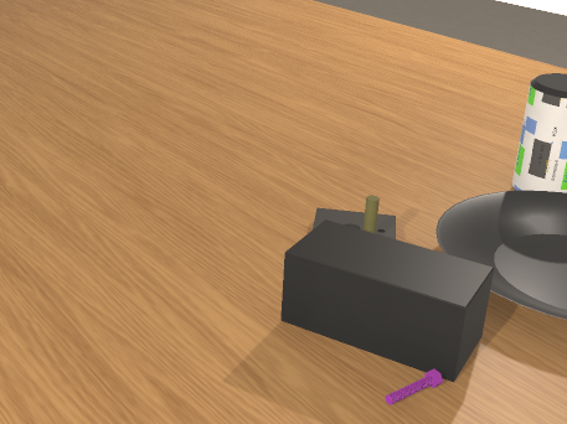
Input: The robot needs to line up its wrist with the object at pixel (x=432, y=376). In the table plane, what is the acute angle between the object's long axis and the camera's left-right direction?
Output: approximately 37 deg
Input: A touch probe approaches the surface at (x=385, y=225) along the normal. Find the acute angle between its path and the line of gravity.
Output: approximately 2 deg
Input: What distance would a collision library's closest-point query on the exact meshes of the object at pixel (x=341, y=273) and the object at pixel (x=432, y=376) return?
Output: approximately 0.4 cm
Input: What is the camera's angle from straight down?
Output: approximately 65 deg
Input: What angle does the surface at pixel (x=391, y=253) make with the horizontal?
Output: approximately 0 deg
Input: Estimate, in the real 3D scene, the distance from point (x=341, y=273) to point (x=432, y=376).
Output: approximately 8.3 cm
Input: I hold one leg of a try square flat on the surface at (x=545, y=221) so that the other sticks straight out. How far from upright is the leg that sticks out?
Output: approximately 21 deg
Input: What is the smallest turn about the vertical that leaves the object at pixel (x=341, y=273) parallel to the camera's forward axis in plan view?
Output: approximately 62 deg
